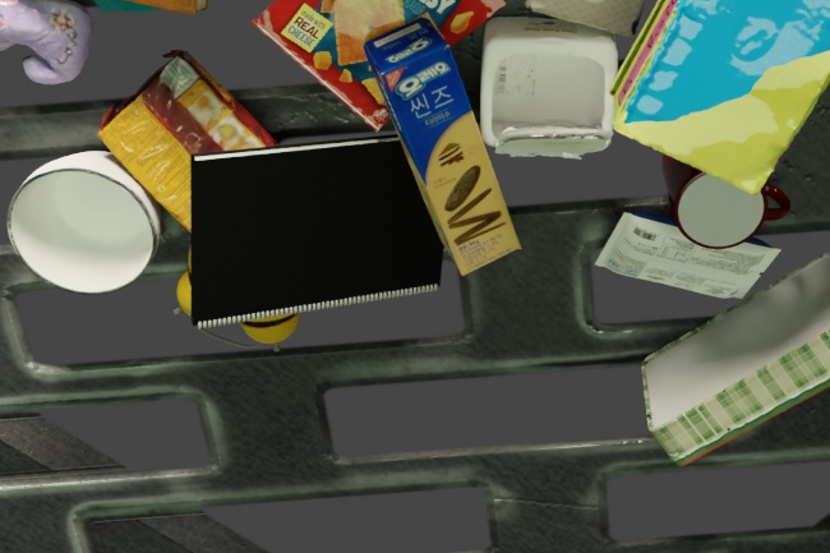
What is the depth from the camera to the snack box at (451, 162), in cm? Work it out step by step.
Edge pixels: (398, 27), (492, 262)
True size across the view: about 19.7 cm
Apparent size = sqrt((492 - 398)^2 + (262 - 27)^2) = 253 px
Focal length: about 1170 px
Distance = focal length * true size / apparent size = 1170 * 19.7 / 253 = 91.1 cm
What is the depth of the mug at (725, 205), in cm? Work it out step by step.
Edge pixels: (662, 174), (790, 208)
True size across the view: about 10.6 cm
Apparent size = sqrt((790 - 662)^2 + (208 - 174)^2) = 132 px
Distance = focal length * true size / apparent size = 1170 * 10.6 / 132 = 94.0 cm
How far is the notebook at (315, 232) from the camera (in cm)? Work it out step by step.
Edge pixels: (188, 266), (436, 227)
True size across the view: about 20.1 cm
Apparent size = sqrt((436 - 188)^2 + (266 - 227)^2) = 251 px
Distance = focal length * true size / apparent size = 1170 * 20.1 / 251 = 93.7 cm
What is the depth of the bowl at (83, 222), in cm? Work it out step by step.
Edge pixels: (6, 225), (161, 225)
True size across the view: about 12.6 cm
Apparent size = 161 - 6 = 155 px
Distance = focal length * true size / apparent size = 1170 * 12.6 / 155 = 95.1 cm
